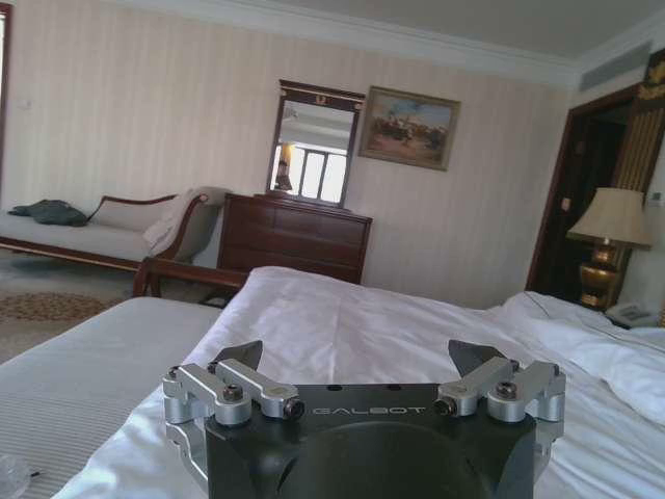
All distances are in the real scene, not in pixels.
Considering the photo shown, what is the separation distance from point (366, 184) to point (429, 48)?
1.286m

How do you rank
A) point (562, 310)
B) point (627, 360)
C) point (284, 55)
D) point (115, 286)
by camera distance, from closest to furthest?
point (627, 360) → point (562, 310) → point (115, 286) → point (284, 55)

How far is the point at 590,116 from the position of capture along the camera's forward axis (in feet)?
11.123

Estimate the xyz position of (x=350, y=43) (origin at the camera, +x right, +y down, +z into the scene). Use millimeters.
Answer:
(138, -1826, 3512)

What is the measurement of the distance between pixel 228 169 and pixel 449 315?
2.682 metres

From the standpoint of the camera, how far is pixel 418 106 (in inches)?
140.84

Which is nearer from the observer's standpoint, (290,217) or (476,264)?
(290,217)

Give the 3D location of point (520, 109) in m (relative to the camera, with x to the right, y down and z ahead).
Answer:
(1.637, -1.286, 3.600)

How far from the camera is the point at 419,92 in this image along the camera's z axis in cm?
357.1

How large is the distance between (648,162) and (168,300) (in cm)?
287.8

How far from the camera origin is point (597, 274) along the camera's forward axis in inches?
95.62

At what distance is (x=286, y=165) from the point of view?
3.600 meters

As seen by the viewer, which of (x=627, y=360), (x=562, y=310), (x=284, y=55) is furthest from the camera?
(x=284, y=55)

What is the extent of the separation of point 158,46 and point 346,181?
1.987m

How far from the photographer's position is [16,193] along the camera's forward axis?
11.853 ft

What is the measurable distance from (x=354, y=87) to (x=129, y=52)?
6.444 ft

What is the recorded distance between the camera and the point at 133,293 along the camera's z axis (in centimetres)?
170.7

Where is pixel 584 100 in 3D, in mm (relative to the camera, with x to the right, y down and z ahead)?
(2070, -1285, 3371)

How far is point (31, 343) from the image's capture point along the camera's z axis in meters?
2.007

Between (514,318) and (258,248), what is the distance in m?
2.154

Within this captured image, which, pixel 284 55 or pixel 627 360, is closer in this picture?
pixel 627 360

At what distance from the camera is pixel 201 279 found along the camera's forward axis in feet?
5.747
